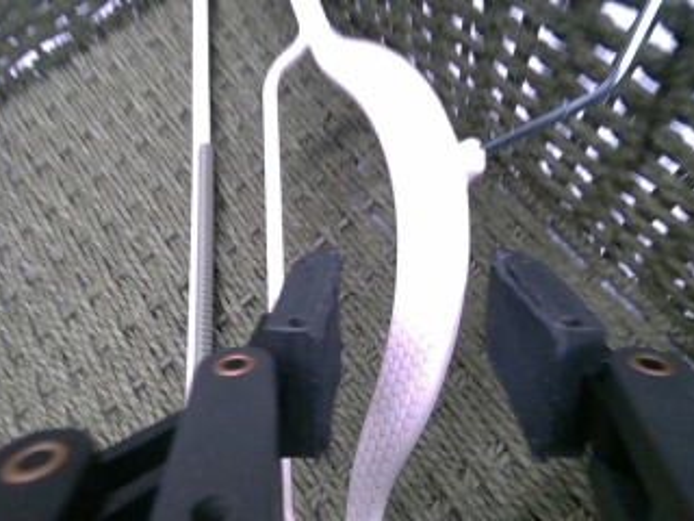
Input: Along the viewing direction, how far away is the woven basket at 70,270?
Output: approx. 20.8cm
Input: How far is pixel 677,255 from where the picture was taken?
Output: approx. 13.5cm
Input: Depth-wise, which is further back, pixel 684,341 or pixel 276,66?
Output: pixel 276,66
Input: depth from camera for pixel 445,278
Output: approx. 8.5cm
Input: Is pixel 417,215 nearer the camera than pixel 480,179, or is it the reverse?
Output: pixel 417,215
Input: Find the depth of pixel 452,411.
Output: approx. 16.2cm
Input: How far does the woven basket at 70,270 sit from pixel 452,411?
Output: approx. 17.0cm
